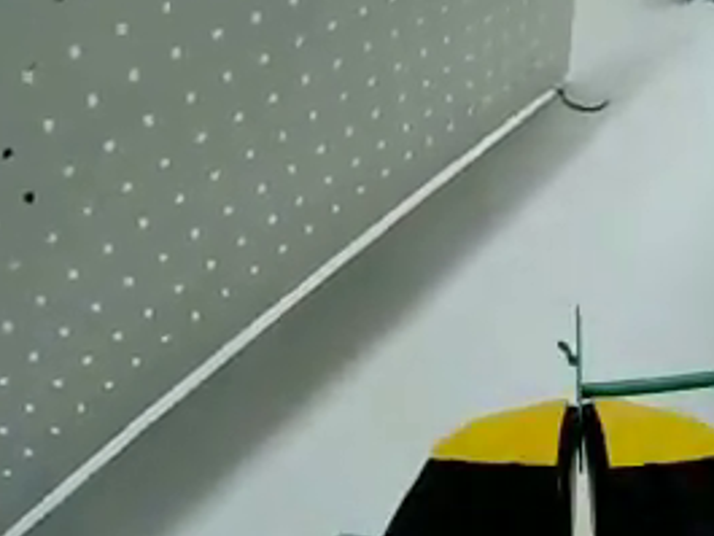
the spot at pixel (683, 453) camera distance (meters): 0.075
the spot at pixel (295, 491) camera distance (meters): 0.328
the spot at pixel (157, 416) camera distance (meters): 0.377
